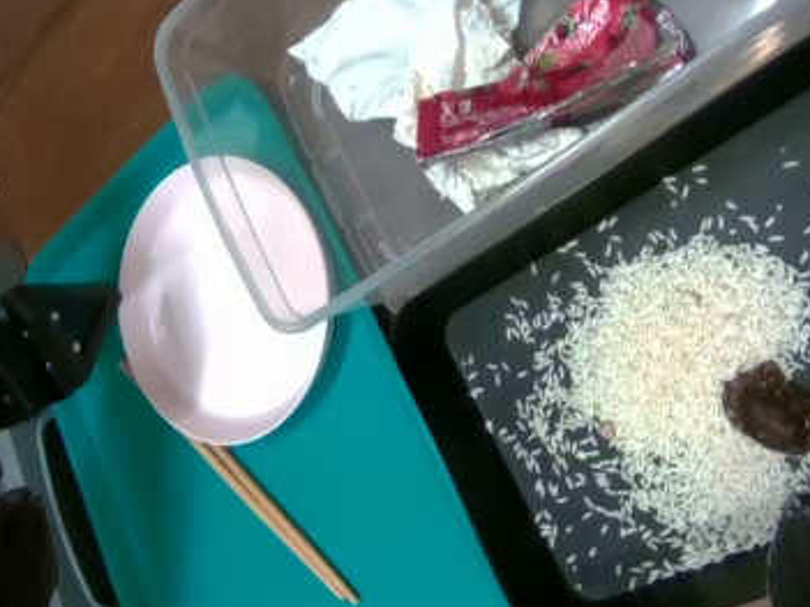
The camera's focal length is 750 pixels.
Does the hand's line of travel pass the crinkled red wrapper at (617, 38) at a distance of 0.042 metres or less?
no
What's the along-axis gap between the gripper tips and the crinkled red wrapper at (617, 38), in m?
0.291 metres
